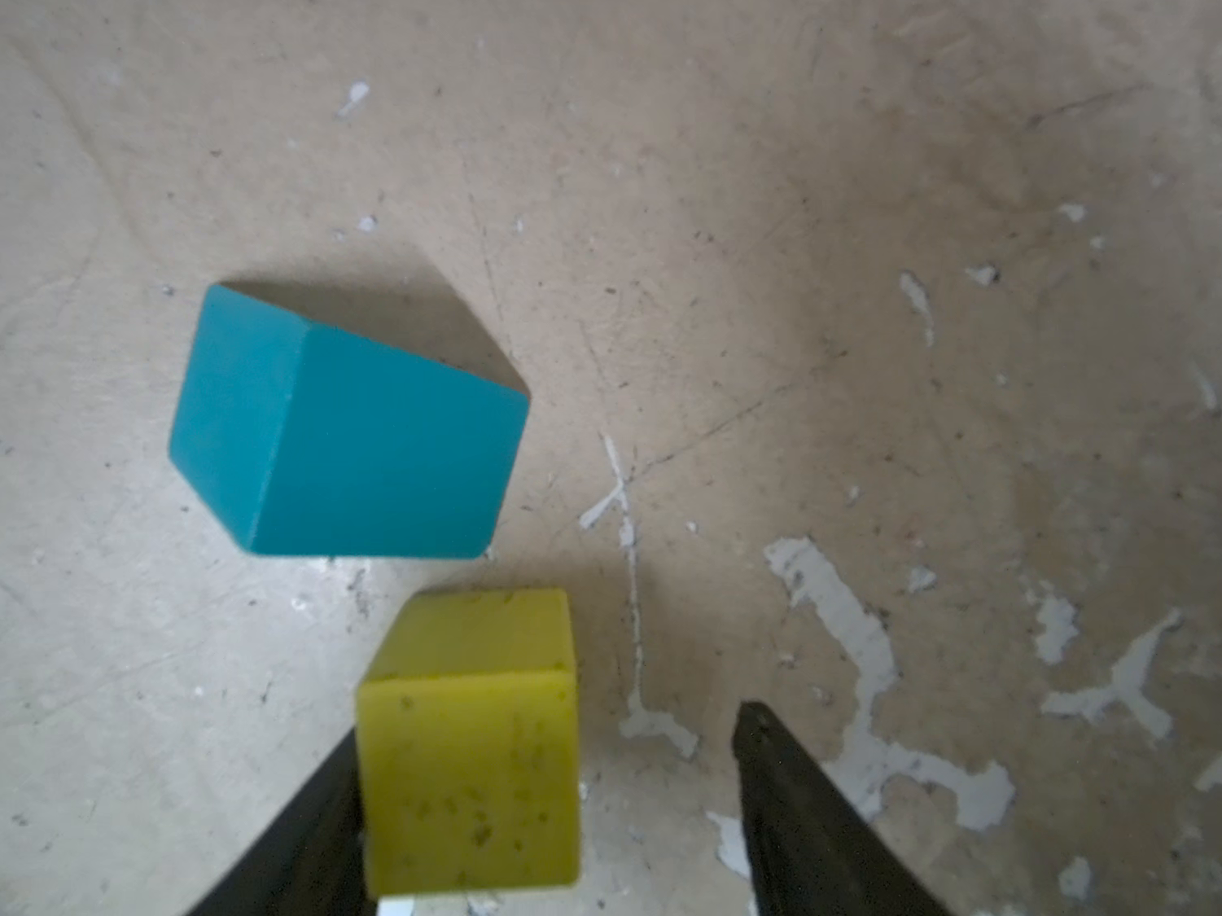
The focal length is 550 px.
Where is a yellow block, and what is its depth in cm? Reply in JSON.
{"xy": [465, 704], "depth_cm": 7.1}
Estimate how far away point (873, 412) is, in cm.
10.2
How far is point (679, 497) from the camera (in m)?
0.10
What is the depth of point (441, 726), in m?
0.07
